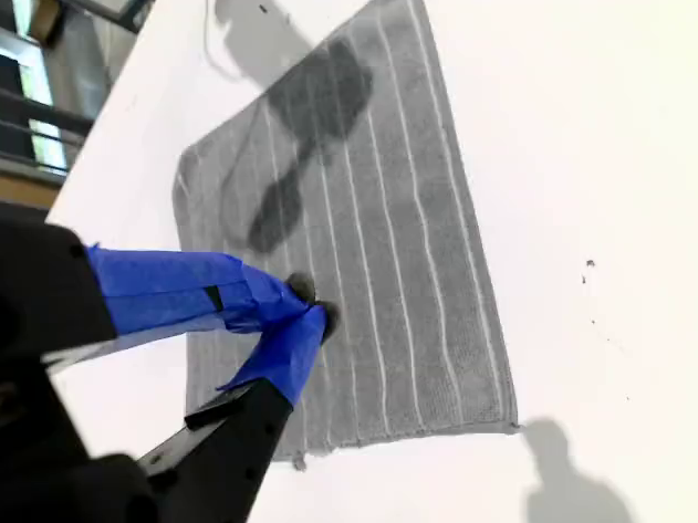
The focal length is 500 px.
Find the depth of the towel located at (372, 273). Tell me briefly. I'd estimate 33.0 cm.
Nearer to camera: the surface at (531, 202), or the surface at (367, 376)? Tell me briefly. The surface at (531, 202) is nearer.
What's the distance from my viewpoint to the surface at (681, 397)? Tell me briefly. 21.2 cm or so.
